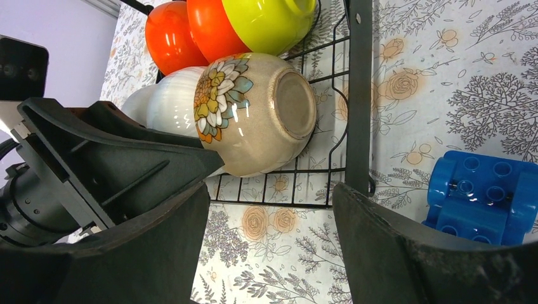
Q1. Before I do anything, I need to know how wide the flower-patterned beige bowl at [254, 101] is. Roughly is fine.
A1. 10 cm

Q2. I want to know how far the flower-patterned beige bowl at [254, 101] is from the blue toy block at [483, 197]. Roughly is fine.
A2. 16 cm

